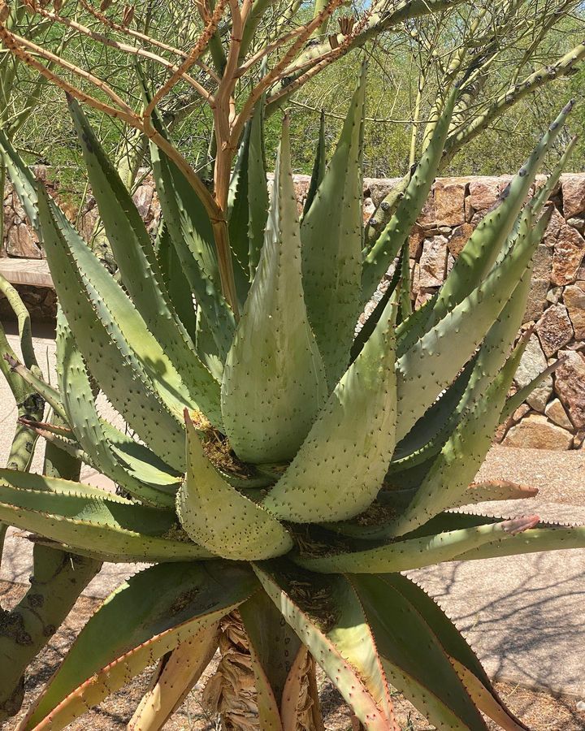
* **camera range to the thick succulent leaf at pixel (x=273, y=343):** 197.1 centimetres.
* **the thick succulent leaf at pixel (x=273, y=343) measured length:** 53.8 centimetres.
